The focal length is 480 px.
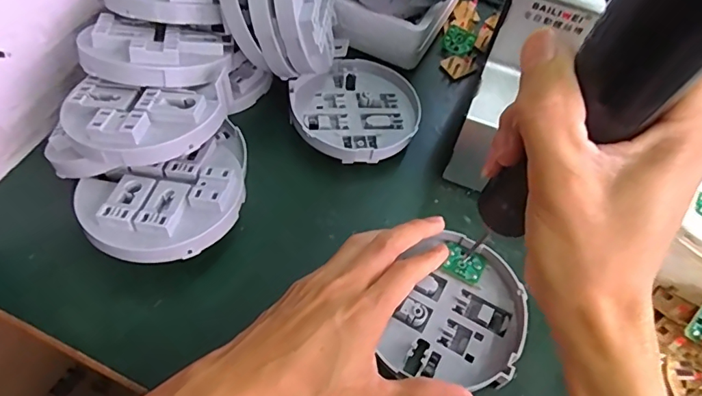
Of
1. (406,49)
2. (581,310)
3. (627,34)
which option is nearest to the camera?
(627,34)

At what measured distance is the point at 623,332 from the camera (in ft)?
0.60

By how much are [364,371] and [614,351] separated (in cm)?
13.0

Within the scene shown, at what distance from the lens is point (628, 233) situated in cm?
17.2

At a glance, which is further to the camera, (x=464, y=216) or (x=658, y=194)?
(x=464, y=216)

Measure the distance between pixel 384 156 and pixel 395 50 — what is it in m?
0.11

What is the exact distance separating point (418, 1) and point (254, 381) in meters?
0.30

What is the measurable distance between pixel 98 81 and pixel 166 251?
125mm

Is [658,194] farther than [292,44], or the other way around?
[292,44]

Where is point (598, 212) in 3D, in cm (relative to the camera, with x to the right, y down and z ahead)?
(8.9, 0.5, 17.1)

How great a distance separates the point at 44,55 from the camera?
0.34 m

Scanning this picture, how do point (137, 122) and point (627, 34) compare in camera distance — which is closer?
point (627, 34)

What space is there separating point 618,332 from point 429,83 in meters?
0.30

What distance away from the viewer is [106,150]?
0.940 feet

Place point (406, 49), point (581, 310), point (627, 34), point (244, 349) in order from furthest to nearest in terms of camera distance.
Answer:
point (406, 49) → point (244, 349) → point (581, 310) → point (627, 34)

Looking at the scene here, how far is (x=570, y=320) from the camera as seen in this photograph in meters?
0.19

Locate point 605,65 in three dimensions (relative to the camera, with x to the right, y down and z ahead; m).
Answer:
(0.085, -0.044, 0.159)

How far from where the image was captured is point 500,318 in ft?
1.02

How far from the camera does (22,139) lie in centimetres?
35.2

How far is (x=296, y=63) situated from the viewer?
0.35 meters

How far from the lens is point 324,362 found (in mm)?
259

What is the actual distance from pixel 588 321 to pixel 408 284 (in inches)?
4.87

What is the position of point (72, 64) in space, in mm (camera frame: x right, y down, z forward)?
(-215, -103, 367)
